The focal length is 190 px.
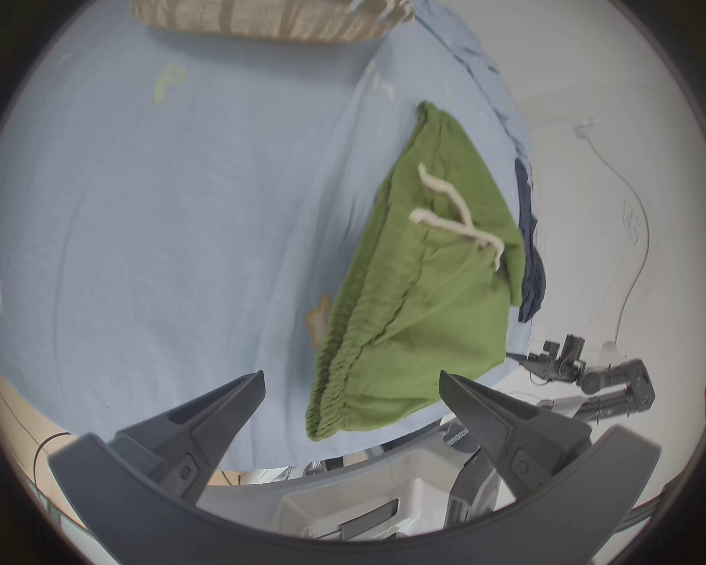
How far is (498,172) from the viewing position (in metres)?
0.351

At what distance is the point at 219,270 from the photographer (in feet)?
0.302

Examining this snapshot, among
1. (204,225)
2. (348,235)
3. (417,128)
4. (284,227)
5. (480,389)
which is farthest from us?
(417,128)

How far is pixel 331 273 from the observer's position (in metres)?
0.131

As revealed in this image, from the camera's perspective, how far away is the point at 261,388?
8.6 cm

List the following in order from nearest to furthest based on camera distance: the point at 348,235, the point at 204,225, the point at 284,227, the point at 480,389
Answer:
the point at 480,389 < the point at 204,225 < the point at 284,227 < the point at 348,235

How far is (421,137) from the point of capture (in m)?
0.159

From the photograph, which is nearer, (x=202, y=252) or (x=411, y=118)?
(x=202, y=252)

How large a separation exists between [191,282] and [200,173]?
61mm

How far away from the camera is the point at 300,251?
117 mm

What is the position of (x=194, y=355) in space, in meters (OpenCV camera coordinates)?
(-0.089, 0.041, 0.084)

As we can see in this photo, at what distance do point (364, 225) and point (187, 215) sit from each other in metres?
0.118

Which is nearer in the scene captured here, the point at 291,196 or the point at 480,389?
the point at 480,389

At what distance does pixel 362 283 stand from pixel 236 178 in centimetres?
10.0

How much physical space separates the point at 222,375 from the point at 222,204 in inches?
3.89

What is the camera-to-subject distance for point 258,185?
0.326 feet

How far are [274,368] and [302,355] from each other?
0.80 inches

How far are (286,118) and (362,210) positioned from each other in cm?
8.7

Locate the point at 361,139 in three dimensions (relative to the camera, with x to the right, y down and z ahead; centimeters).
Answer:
(0.7, -11.8, 13.6)

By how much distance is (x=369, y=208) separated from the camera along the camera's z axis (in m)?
0.145

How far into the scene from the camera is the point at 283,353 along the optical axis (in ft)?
0.374

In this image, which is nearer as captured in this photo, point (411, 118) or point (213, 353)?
point (213, 353)

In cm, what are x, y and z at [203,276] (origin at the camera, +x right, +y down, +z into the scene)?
(-8.1, -0.4, 8.7)
